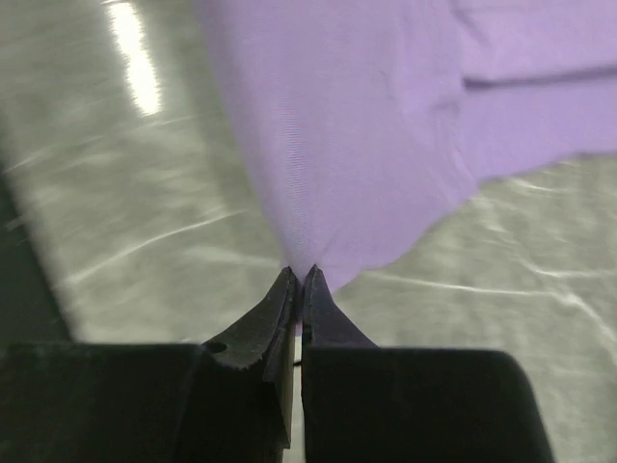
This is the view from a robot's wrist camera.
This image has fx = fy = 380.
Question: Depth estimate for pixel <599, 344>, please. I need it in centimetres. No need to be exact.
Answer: 38 centimetres

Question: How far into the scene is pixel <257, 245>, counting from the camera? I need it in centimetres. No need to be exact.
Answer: 30 centimetres

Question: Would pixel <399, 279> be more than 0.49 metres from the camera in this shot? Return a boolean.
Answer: false

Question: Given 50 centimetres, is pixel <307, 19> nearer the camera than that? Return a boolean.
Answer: true

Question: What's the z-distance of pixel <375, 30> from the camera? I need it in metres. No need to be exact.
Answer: 0.27 metres

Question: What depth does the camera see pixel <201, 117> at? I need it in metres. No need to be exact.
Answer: 0.28 metres

